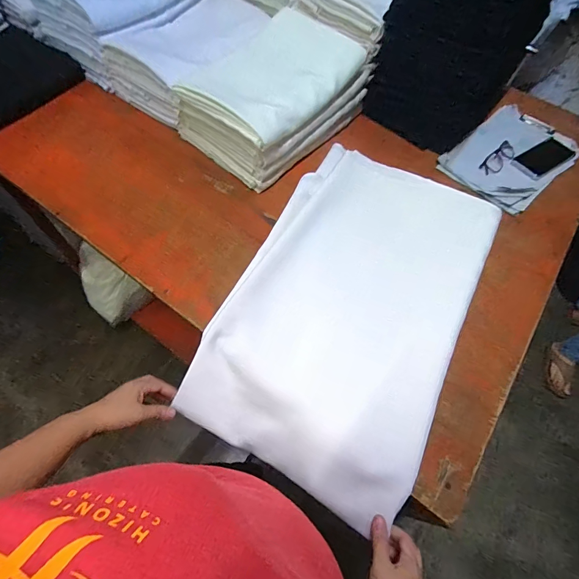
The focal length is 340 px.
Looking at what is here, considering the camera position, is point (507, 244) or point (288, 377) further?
point (507, 244)

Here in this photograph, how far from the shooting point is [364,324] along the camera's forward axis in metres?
0.632

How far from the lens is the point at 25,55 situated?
1113 millimetres

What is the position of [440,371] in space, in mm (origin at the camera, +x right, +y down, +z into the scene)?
(246, 134, 562)

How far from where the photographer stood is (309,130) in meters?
0.787

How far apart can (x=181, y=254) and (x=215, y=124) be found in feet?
0.926

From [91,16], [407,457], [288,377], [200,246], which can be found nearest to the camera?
[407,457]

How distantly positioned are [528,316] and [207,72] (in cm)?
86.9

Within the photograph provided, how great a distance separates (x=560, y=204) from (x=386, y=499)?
0.762m

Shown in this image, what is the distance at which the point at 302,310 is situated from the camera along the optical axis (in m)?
0.636

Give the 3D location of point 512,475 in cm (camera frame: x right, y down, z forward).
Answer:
(83.1, 69.3, 128.4)

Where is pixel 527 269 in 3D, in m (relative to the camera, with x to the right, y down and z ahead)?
(0.491, -0.042, 0.711)

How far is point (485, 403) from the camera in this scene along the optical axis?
571 millimetres

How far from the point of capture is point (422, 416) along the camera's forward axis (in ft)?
1.754

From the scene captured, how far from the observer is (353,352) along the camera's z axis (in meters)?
0.615

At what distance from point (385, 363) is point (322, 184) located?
16.08 inches

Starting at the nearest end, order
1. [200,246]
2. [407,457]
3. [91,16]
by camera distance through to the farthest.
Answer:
[407,457]
[200,246]
[91,16]

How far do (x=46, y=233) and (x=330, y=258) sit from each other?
1.144 metres

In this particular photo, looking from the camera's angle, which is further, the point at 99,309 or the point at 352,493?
the point at 99,309

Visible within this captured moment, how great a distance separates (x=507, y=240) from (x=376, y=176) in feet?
1.045

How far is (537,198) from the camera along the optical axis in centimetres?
81.5

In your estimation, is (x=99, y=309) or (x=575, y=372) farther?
(x=575, y=372)

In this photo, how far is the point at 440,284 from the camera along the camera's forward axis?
2.158ft
